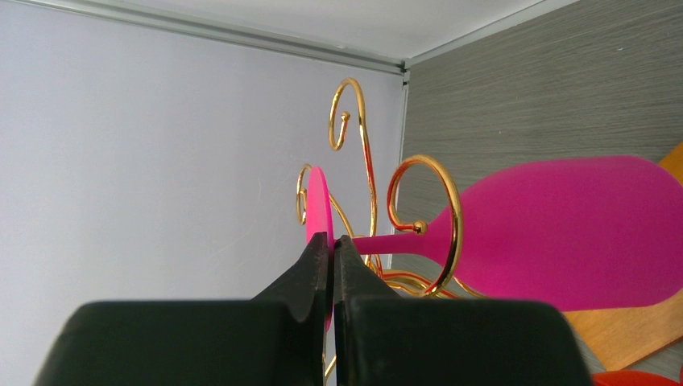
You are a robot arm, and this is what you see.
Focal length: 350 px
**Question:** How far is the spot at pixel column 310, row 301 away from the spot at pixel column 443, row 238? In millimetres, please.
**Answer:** 103 millimetres

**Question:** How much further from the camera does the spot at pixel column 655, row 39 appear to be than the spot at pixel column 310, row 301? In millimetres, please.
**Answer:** 273 millimetres

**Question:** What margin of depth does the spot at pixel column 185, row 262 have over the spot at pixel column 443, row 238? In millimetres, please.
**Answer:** 560 millimetres

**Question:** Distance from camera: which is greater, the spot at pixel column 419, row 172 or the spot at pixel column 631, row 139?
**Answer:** the spot at pixel column 419, row 172

